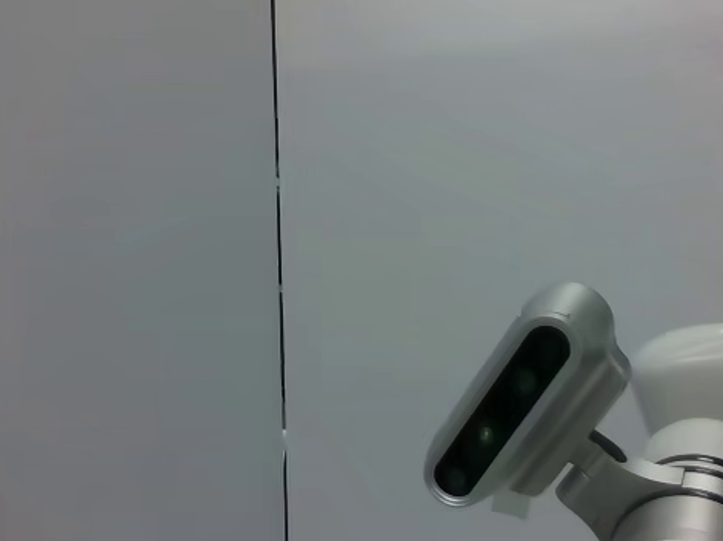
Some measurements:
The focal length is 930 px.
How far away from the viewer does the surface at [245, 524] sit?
0.795 meters
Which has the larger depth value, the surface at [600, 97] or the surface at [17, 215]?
the surface at [600, 97]
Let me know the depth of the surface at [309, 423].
0.852 meters
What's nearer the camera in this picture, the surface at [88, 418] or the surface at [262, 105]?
the surface at [88, 418]
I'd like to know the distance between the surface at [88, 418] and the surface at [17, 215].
0.148 meters
